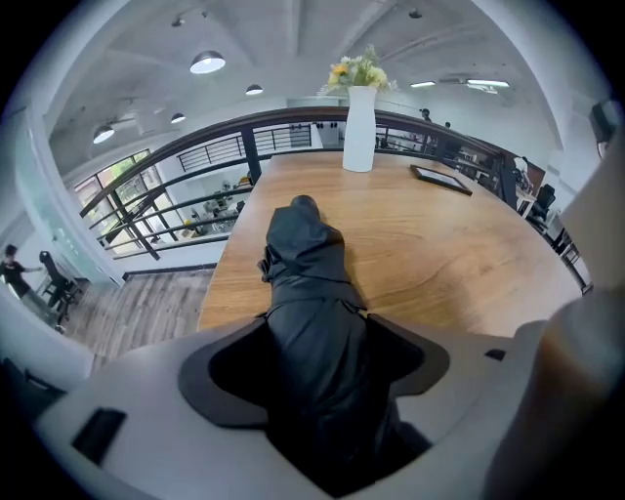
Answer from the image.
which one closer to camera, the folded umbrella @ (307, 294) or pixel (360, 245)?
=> The folded umbrella @ (307, 294) is in front.
